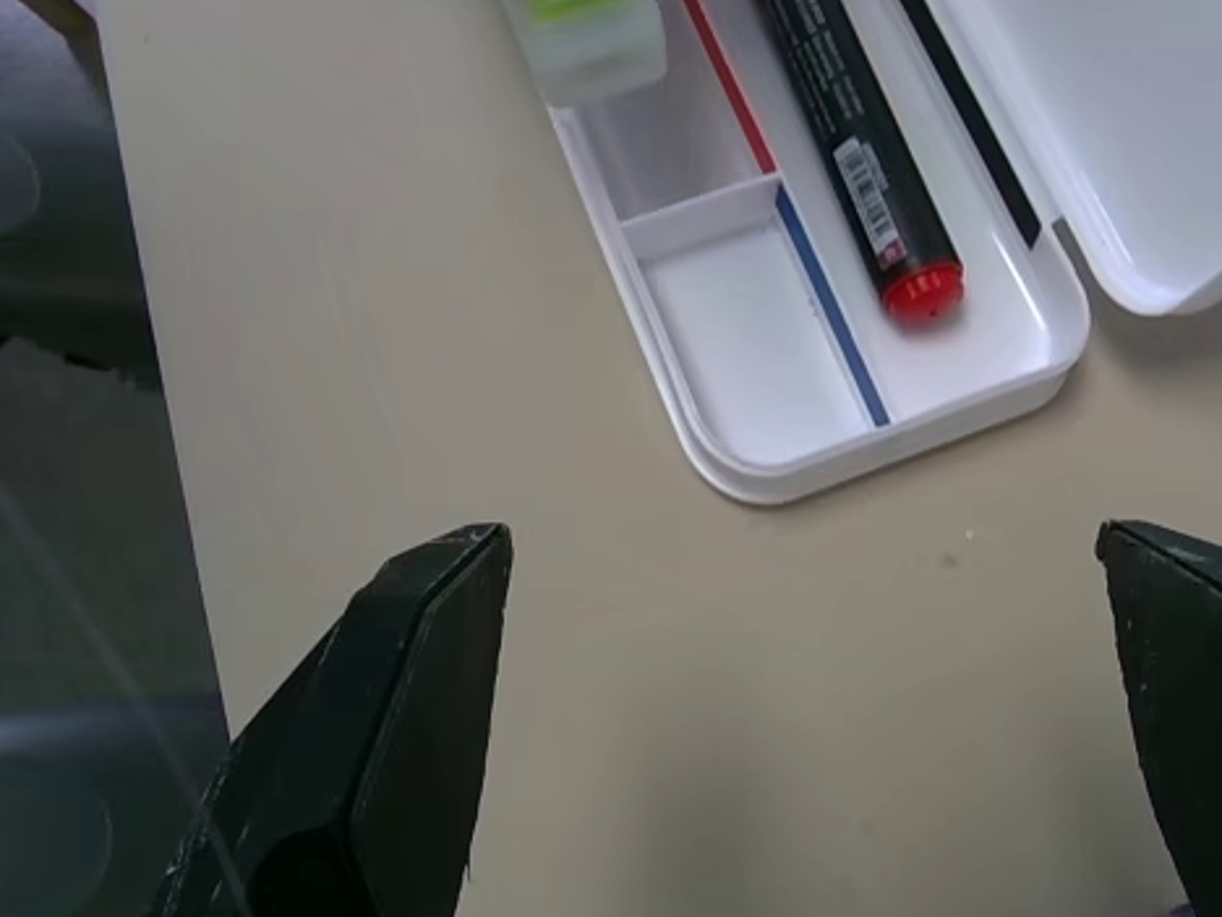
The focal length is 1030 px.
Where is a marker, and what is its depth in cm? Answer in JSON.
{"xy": [883, 197], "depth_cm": 21.4}
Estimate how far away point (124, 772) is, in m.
0.336
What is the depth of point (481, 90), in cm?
23.7
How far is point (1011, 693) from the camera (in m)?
0.201
